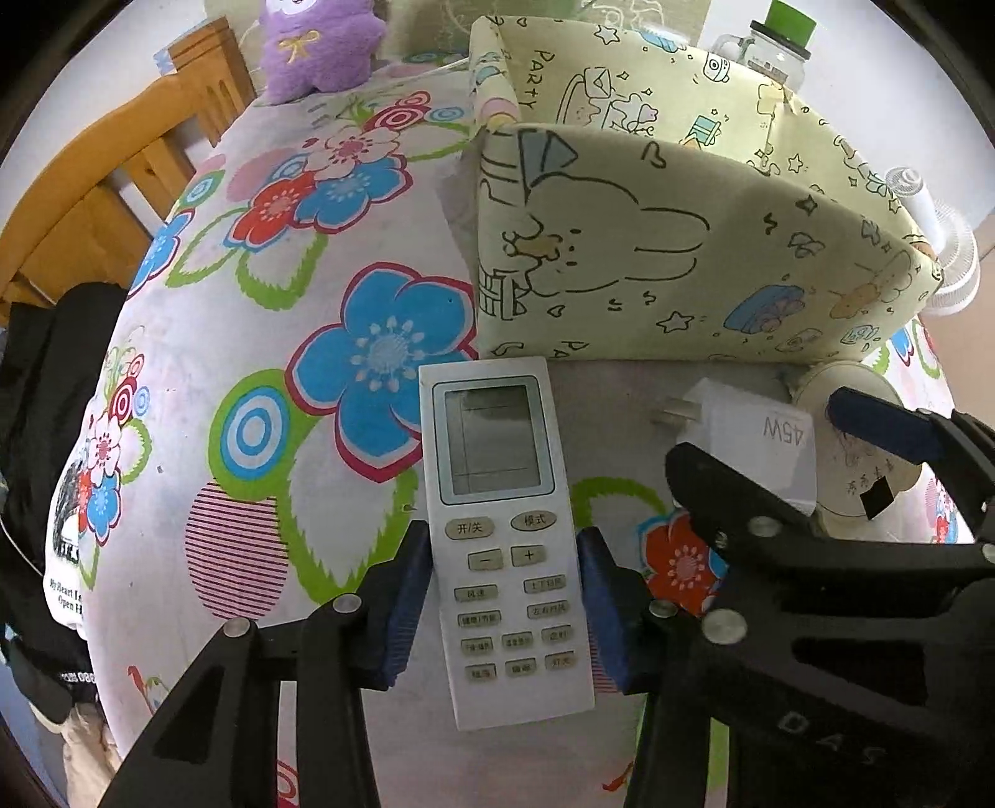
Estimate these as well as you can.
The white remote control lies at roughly 11.5 cm from the camera.
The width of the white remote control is 4.2 cm.
